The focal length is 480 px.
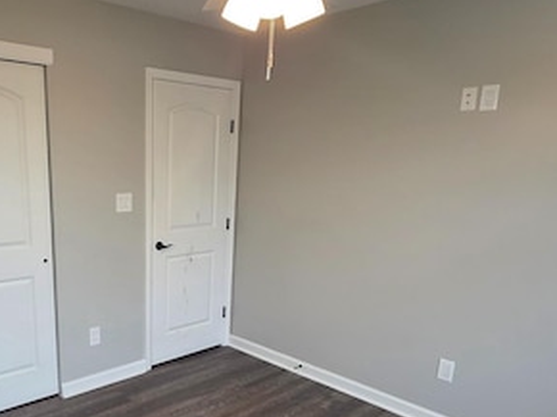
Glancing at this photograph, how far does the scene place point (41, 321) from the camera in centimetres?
255

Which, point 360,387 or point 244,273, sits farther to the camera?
point 244,273

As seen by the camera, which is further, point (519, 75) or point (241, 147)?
point (241, 147)

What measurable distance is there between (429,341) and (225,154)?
71.4 inches

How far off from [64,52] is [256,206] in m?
1.63

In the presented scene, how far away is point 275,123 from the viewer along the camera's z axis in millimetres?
3469

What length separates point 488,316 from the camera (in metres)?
2.68

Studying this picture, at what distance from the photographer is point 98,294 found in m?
2.84

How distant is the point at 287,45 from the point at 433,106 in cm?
106

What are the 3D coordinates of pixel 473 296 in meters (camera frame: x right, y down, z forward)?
(0.96, 0.49, 2.73)

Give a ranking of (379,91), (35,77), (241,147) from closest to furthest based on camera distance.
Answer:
(35,77) < (379,91) < (241,147)

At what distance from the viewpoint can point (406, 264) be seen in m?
2.93

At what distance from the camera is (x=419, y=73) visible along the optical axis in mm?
2893

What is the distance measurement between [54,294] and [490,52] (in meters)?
2.57

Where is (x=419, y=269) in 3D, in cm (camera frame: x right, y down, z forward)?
(74, 37, 288)

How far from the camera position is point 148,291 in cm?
314

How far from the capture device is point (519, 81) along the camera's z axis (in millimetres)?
2620

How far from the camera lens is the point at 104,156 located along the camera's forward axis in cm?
280

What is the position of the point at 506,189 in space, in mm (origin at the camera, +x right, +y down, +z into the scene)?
(1033, -54, 2647)

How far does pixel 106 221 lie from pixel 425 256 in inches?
72.6

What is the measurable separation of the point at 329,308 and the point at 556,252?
123 centimetres

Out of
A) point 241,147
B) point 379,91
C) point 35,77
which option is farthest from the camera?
point 241,147

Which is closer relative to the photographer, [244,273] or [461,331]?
[461,331]
